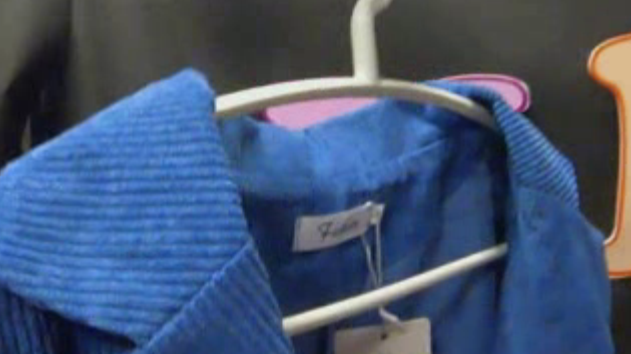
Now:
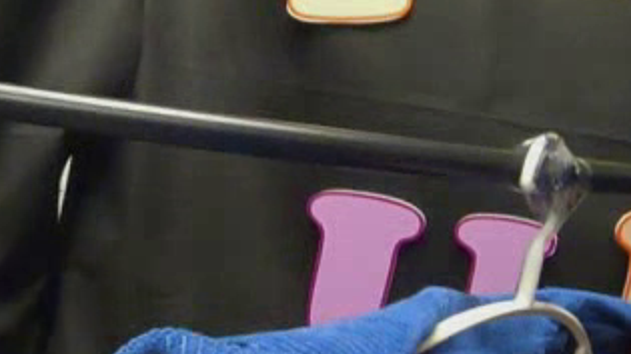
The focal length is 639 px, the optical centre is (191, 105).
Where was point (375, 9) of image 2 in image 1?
out of view
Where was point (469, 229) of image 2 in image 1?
hidden
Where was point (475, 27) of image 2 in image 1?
out of view
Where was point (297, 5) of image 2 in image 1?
out of view
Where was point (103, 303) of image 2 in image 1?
hidden
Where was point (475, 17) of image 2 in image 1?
out of view
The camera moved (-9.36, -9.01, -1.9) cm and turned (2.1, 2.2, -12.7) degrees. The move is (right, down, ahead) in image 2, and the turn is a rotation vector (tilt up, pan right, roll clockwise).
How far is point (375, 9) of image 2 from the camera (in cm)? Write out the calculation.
In image 1: out of view, so can't triangulate
Depth ~ 79.7 cm
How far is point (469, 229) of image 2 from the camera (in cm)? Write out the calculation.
In image 1: hidden, so can't triangulate
Depth ~ 64.4 cm
